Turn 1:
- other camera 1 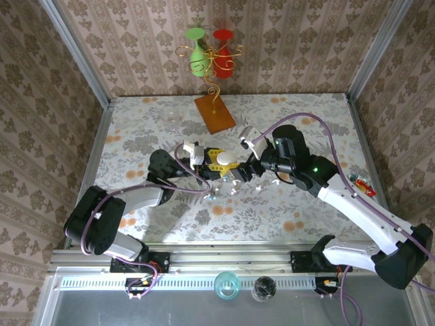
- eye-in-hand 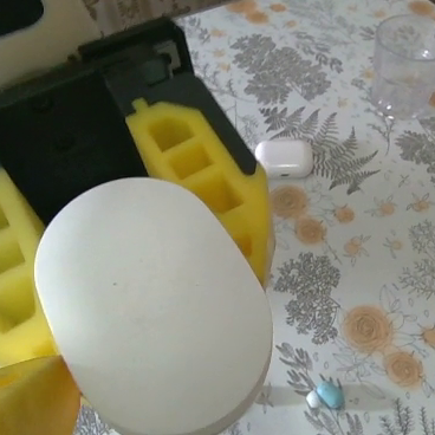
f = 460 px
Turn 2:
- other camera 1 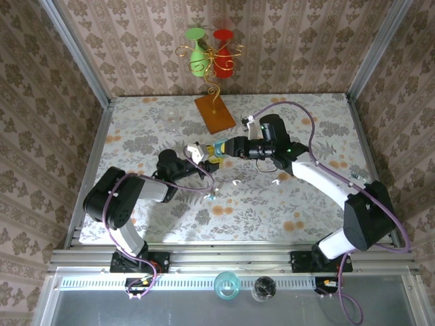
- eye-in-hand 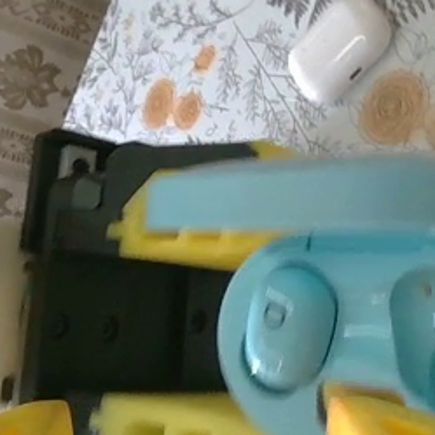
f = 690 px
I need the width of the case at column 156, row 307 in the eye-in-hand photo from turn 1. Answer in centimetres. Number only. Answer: 3.9
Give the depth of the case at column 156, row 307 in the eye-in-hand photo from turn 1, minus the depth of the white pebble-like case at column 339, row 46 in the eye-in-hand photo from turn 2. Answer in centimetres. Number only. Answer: -27.1
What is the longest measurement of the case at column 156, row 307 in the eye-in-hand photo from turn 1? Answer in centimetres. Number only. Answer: 5.8
